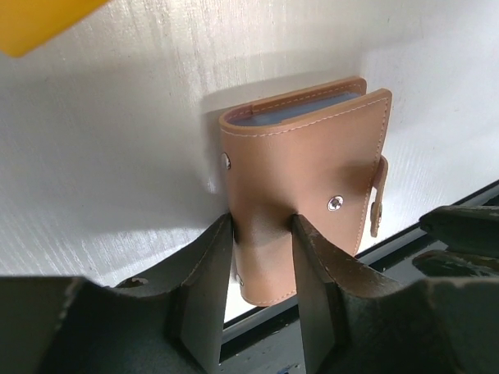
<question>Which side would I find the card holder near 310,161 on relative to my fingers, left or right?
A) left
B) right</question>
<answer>B</answer>
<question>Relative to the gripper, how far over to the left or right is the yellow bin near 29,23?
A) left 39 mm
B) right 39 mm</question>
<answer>A</answer>
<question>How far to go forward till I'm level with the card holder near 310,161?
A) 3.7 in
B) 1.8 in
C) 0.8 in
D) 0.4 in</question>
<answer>D</answer>
